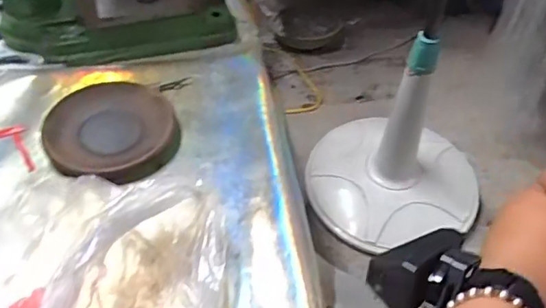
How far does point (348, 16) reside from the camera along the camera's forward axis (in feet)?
5.285

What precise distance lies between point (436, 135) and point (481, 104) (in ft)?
0.387

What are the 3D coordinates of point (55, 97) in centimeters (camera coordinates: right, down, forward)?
(-21.1, -5.4, 48.7)

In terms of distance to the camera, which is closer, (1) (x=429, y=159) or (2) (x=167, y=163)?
(2) (x=167, y=163)

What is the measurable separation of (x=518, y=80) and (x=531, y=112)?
82 millimetres

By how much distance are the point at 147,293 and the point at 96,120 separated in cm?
18.0

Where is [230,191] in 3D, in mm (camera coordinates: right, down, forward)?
(-35, 31, 420)

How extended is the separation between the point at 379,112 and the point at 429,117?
18.8 cm

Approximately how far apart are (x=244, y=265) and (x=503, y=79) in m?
0.943

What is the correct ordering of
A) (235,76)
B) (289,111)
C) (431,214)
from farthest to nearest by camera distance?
(289,111), (431,214), (235,76)

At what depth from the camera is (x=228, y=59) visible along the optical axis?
1.839 ft

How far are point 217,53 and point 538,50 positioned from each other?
2.625 feet

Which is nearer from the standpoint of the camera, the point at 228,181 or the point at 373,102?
the point at 228,181

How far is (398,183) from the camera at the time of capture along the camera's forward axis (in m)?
1.040

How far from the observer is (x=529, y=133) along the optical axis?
3.746 ft

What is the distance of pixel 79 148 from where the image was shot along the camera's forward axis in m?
0.436

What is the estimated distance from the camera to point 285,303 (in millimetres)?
359

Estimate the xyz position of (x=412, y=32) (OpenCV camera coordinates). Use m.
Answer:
(0.443, -0.385, 1.590)

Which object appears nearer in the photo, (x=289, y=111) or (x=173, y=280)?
(x=173, y=280)

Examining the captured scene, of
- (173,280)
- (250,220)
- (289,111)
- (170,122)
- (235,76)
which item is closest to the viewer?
(173,280)

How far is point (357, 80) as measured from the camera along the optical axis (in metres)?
1.427

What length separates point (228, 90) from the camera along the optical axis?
1.659 feet

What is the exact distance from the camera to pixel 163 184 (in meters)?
0.373
